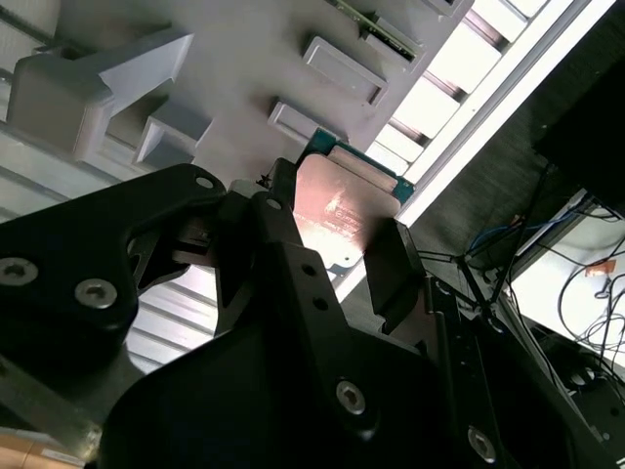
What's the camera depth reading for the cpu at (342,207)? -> ~147 mm
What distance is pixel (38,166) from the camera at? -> ~305 mm
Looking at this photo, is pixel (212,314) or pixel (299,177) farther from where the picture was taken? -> pixel (212,314)
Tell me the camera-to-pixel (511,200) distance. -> ~1275 mm
